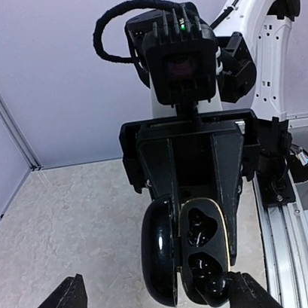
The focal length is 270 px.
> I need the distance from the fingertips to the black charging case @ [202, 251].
~3.4 cm.
